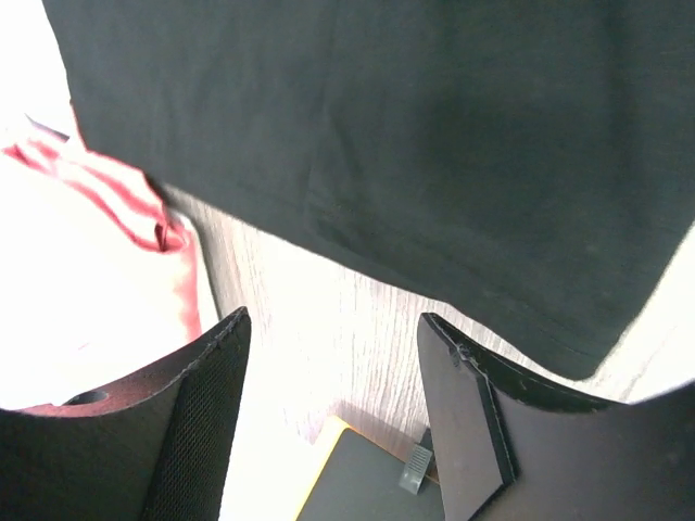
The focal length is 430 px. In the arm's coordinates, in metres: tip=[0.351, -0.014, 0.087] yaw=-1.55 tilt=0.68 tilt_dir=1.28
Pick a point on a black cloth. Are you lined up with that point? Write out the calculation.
Black cloth: pixel (485, 154)
Spot straight below the gripper: (428, 231)
Error right in the picture ≈ 0.017 m
Error up in the picture ≈ 0.040 m
Picture right, in the arm's axes = (cos(yaw), sin(yaw)) = (cos(-1.55), sin(-1.55)) = (0.021, -1.000)
Picture up, in the arm's axes = (-sin(yaw), cos(yaw)) = (1.000, 0.021)
Move = error right × picture right + error up × picture up = 0.017 × (0.021, -1.000) + 0.040 × (1.000, 0.021) = (0.040, -0.016) m
Goal = tip + move = (0.351, -0.014) + (0.040, -0.016) = (0.391, -0.030) m
Distance to move = √(0.040² + (-0.016)²) = 0.043 m
Lined up (within 0.02 m)? 0.043 ≥ 0.02, so no
